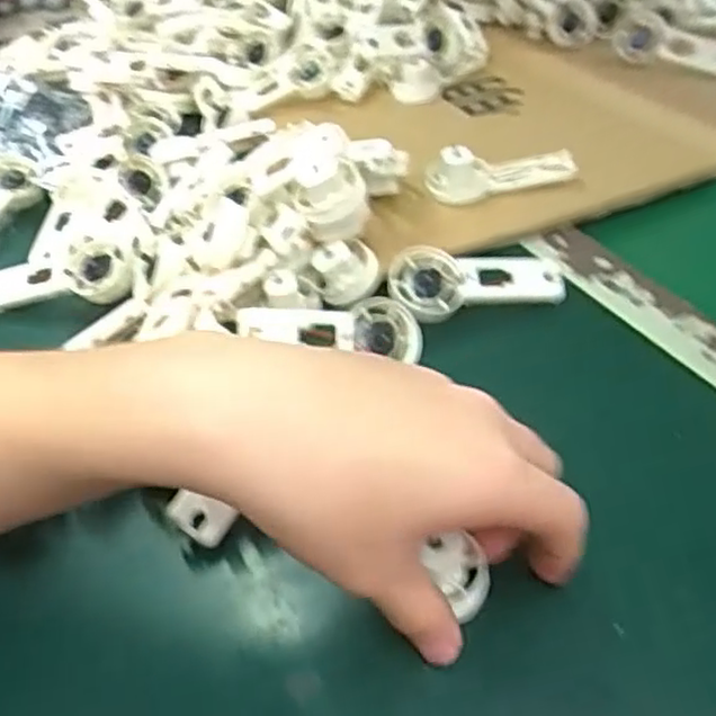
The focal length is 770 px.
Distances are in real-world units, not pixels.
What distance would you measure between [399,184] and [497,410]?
27.1cm

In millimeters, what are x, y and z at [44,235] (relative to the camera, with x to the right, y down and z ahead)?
(-212, -82, 517)

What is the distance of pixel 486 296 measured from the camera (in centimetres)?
42.0

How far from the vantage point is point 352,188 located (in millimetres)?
423

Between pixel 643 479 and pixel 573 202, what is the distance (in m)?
0.214

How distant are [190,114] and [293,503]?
515mm

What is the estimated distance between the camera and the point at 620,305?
0.428m

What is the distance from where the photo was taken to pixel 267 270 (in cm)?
43.4

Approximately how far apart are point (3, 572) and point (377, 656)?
17.2 cm

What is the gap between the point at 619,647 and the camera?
0.283m

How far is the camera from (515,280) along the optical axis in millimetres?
423

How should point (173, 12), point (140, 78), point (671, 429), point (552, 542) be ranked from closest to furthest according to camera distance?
point (552, 542), point (671, 429), point (140, 78), point (173, 12)

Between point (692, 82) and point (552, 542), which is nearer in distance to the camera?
point (552, 542)

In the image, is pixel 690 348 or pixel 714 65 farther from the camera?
pixel 714 65

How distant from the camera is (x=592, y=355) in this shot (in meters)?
0.391

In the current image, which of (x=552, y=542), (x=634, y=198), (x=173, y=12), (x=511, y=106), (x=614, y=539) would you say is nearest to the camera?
(x=552, y=542)

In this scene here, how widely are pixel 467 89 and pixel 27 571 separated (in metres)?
0.492

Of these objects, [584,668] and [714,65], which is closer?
[584,668]

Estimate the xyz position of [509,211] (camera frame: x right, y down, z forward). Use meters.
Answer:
(0.096, -0.093, 0.487)

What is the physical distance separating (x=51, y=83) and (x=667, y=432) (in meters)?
0.617

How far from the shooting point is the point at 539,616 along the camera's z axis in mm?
294

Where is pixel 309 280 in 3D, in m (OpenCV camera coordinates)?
(-0.029, -0.045, 0.446)

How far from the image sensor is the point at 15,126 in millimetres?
630
